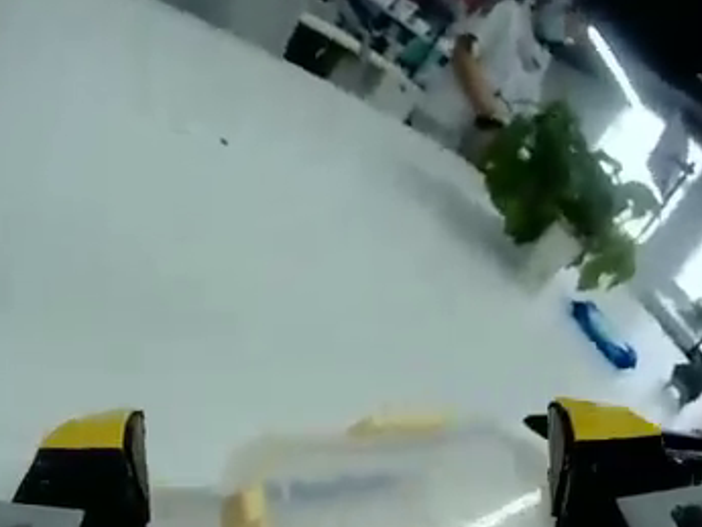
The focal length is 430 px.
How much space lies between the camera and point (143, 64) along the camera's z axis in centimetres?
47.2

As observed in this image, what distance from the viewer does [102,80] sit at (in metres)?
0.378

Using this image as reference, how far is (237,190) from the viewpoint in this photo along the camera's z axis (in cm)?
38.8

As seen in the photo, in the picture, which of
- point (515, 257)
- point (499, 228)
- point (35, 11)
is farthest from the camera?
point (499, 228)

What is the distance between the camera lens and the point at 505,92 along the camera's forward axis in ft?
4.559

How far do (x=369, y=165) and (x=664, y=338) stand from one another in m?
1.470

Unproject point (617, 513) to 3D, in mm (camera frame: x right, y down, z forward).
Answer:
(50, 49, 60)

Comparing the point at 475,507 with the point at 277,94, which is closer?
the point at 475,507

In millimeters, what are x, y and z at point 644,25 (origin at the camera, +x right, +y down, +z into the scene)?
(3044, -2320, 3152)

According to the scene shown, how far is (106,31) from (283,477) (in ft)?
1.969

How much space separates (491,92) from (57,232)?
1421 mm

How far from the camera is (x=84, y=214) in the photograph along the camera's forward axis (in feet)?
0.805

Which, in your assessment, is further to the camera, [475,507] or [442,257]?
[442,257]

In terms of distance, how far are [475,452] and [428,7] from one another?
16.213 ft

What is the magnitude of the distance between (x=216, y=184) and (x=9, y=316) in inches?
9.41

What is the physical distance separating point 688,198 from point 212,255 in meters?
5.152

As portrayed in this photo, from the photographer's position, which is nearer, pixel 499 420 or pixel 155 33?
pixel 499 420

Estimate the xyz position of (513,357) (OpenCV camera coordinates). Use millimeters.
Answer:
(187, 112, 467)

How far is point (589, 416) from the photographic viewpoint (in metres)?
0.097

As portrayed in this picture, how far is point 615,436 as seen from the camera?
8.4 cm

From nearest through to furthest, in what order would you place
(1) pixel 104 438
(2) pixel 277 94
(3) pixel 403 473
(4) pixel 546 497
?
(1) pixel 104 438
(3) pixel 403 473
(4) pixel 546 497
(2) pixel 277 94

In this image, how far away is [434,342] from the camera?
15.51 inches

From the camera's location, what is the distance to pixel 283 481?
0.202 metres
